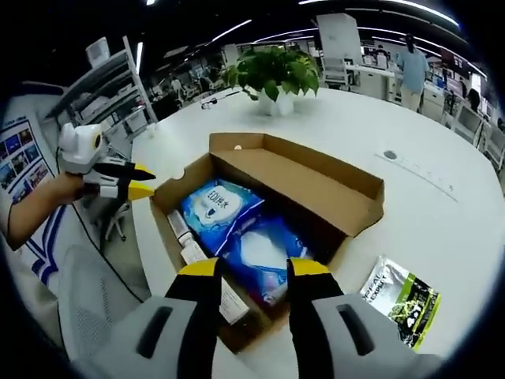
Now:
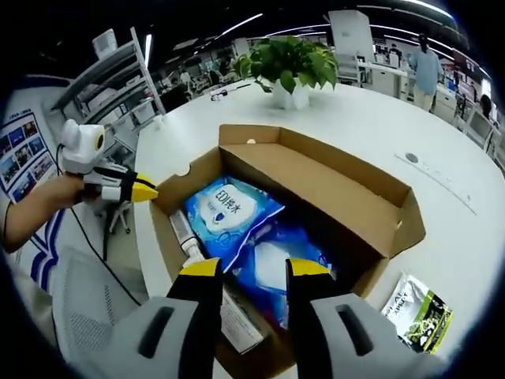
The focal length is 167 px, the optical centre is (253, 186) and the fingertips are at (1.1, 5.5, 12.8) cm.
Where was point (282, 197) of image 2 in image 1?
[262, 192]
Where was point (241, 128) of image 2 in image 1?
[229, 136]
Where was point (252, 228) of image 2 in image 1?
[237, 218]
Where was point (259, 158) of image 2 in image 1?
[245, 162]
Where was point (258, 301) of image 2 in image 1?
[244, 279]
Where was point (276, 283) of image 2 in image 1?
[259, 262]
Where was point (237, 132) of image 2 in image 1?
[225, 139]
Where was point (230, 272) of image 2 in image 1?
[220, 255]
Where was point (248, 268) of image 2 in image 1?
[234, 251]
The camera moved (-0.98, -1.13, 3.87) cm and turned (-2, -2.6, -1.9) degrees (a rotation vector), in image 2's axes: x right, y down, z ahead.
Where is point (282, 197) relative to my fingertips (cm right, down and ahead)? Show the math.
Match in image 1: (262, 192)
Lens distortion: small
Without the rotation = (262, 192) rotated by (2, 2.6, 1.9) degrees = (270, 187)
Shift in x = 270 − 282 = -12 px
Pixels from centre = 270 − 253 = 17 px
Depth = (focal length × move right − pixels from centre × move ahead) / shift = (167 × (-0.98) − 17 × 3.87) / (-12) = (-163.66 − 65.79) / (-12) = -229.45 / (-12) = 19.1 cm
Right of the camera = (x − centre x) × depth / focal length = (282 − 253) × 19.1 / 167 = 3.3 cm
Down from the camera = (y − centre y) × depth / focal length = (197 − 186) × 19.1 / 167 = 1.3 cm
Offset = (right, down, depth) − fingertips = (3.3, 1.3, 19.1) − (1.1, 5.5, 12.8) = (2.2, -4.2, 6.3) cm
Is that point where the fingertips would close? no
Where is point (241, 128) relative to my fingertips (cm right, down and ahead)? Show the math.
Match in image 1: (229, 136)
Lens distortion: small
Without the rotation = (229, 136) rotated by (2, 2.6, 1.9) degrees = (238, 129)
Shift in x = 238 − 241 = -3 px, too small to triangulate
Depth ≈ 30.3 cm
Right of the camera ≈ -2.2 cm
Down from the camera ≈ -11.1 cm
Offset = (right, down, depth) − fingertips = (-2.2, -11.1, 30.3) − (1.1, 5.5, 12.8) = (-3.3, -16.6, 17.5) cm
Is that point where the fingertips would close? no
